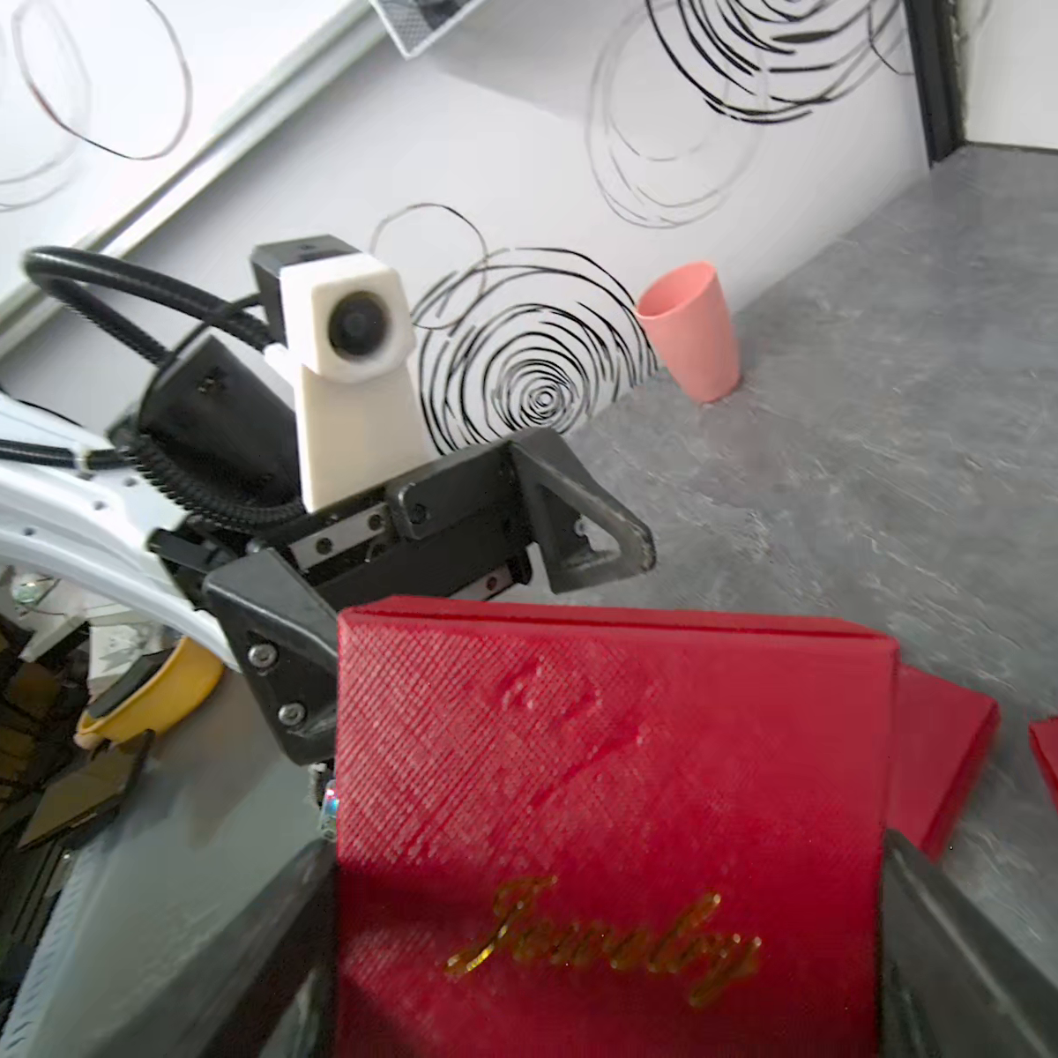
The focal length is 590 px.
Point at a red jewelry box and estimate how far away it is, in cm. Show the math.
Location: (598, 805)
Edge pixels: (339, 827), (883, 840)
Apparent span = √((883 − 339)² + (840 − 827)²) = 544 px
Actual span ≈ 7.6 cm
Depth = focal length × actual span ÷ apparent span = 590 × 7.6 ÷ 544 = 8.2 cm
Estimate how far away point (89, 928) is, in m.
0.560
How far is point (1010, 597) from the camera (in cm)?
32.8
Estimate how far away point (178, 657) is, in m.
0.688
